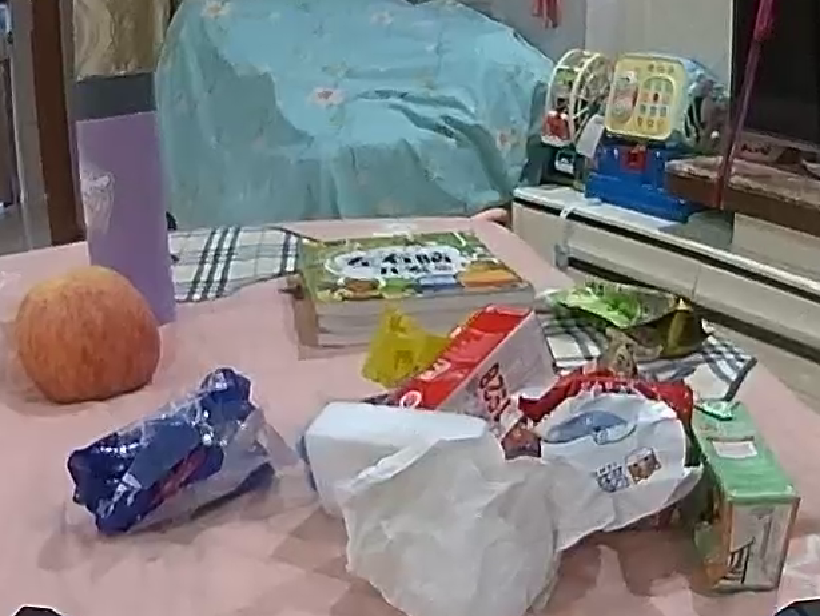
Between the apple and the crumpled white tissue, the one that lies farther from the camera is the apple.
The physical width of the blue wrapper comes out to 0.05m.
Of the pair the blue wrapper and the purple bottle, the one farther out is the purple bottle.
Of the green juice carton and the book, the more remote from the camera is the book.
